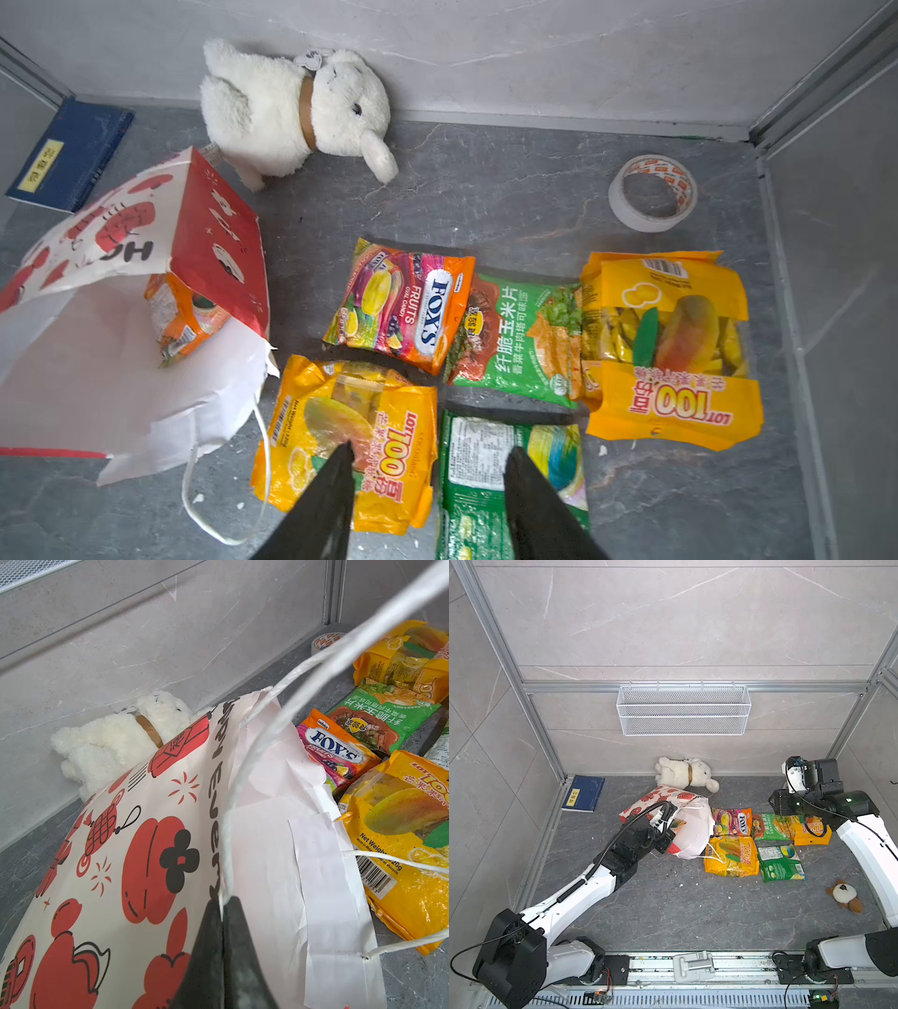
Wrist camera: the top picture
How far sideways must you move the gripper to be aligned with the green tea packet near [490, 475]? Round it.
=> 6 centimetres right or so.
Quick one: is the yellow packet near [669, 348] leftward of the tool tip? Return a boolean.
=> False
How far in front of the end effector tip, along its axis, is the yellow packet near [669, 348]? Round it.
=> 17 centimetres.
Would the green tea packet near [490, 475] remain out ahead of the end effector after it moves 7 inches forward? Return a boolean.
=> False
